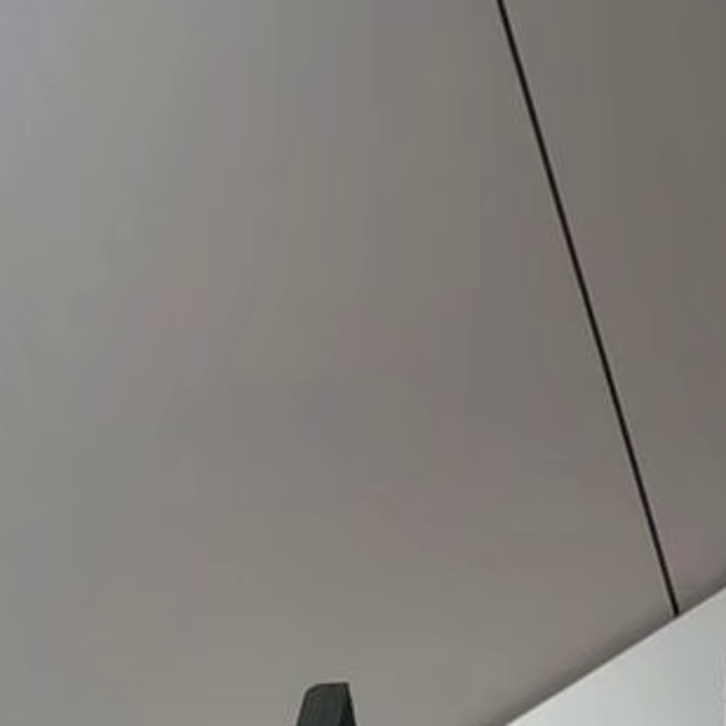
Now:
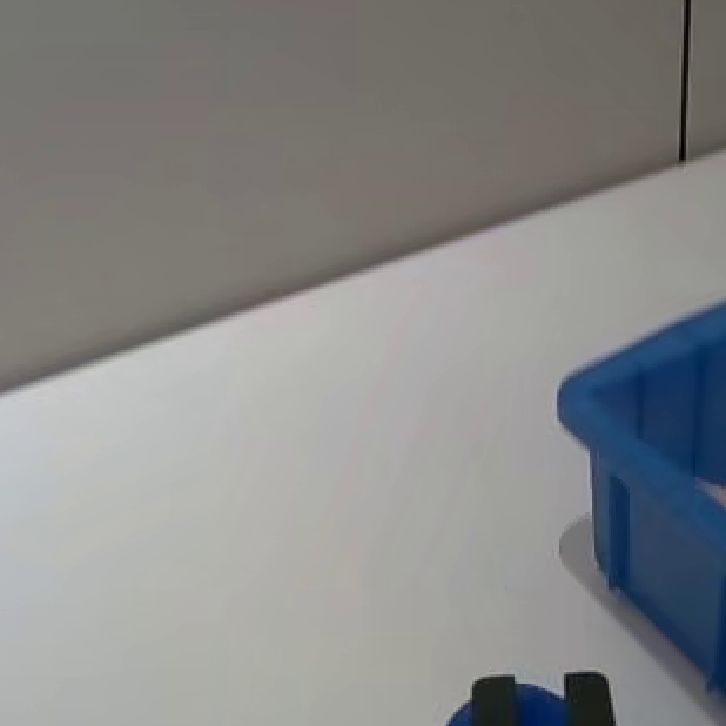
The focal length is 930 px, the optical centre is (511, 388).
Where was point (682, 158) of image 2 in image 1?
[676, 613]
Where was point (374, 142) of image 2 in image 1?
[387, 685]
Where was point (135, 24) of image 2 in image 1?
[173, 658]
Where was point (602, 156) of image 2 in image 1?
[600, 633]
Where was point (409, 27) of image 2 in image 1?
[399, 589]
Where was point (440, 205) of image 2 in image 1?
[457, 718]
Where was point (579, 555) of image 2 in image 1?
out of view
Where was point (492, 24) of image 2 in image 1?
[470, 565]
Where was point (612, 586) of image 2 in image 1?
out of view
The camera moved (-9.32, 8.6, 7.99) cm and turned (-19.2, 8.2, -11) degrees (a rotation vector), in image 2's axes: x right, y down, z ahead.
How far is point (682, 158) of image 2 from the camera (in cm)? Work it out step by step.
Same point in image 1: (676, 613)
Lens distortion: small
Without the rotation = (676, 613) rotated by (19.2, -8.2, 11) degrees = (524, 311)
Disparity in x = 524 − 682 = -158 px
Pixels from centre = 524 − 511 = 13 px
Depth = (focal length × move right − pixels from centre × move ahead) / disparity = (930 × (-9.32) − 13 × 7.99) / (-158) = (-8667.6 − 103.87) / (-158) = -8771.47 / (-158) = 55.5 cm
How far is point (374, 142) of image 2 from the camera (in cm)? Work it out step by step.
Same point in image 1: (387, 685)
Lens distortion: small
Without the rotation = (387, 685) rotated by (19.2, -8.2, 11) degrees = (231, 328)
Disparity in y = 328 − 142 = 186 px
Pixels from centre = 328 − 388 = -60 px
Depth = (focal length × move down − pixels from centre × move ahead) / disparity = (930 × 8.6 − (-60) × 7.99) / 186 = (7998 − (-479.4)) / 186 = 8477.4 / 186 = 45.6 cm
